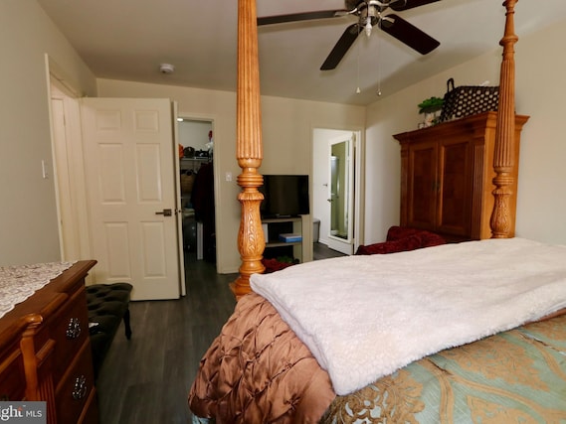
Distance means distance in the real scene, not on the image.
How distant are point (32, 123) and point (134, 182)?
1161mm

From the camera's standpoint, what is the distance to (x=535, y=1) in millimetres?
1916

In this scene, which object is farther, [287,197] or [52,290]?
[287,197]

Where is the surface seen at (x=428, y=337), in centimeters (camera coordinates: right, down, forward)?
(28, 24, 55)

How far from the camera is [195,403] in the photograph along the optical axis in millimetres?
970

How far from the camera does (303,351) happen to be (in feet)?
2.07

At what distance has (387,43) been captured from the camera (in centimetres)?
250

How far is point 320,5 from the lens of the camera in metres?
2.03

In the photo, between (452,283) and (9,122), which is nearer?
(452,283)

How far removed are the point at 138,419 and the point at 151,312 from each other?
4.49ft

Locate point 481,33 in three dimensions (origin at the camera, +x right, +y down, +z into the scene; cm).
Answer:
(167, -150, 232)

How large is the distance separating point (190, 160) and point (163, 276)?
287cm

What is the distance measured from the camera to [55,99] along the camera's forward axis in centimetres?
272

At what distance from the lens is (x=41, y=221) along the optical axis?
191cm

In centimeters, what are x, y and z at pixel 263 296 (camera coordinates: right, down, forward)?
(-6, 27, 91)

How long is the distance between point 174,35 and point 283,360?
8.88ft

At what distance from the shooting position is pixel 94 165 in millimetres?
2903

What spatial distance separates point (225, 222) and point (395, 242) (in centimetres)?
230

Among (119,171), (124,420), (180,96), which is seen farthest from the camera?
(180,96)

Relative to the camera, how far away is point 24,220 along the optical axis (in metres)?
1.71

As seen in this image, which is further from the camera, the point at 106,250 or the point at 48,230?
the point at 106,250

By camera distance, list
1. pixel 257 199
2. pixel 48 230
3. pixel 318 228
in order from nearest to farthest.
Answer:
pixel 257 199 → pixel 48 230 → pixel 318 228

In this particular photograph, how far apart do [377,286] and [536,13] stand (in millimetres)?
2654
